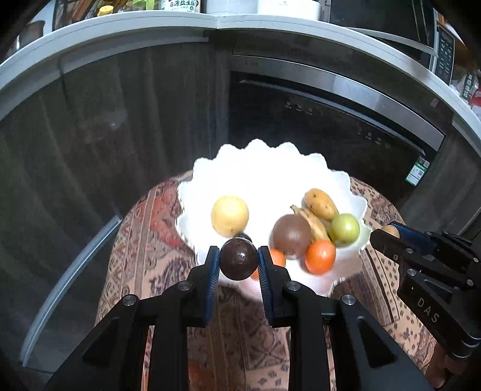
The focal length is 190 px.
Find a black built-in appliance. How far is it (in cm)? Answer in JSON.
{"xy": [325, 126], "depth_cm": 39.8}
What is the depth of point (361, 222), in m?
0.234
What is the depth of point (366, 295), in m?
0.212
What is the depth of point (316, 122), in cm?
40.3
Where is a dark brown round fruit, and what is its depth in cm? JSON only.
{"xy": [240, 259], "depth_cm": 10.8}
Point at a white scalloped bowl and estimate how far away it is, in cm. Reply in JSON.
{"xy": [265, 177], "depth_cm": 33.6}
